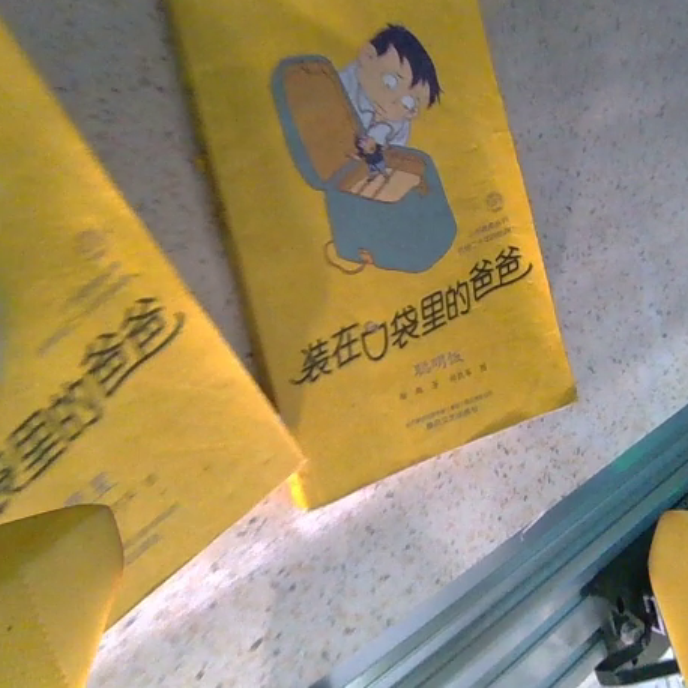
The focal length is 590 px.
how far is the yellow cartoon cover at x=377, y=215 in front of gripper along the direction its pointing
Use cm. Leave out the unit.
17
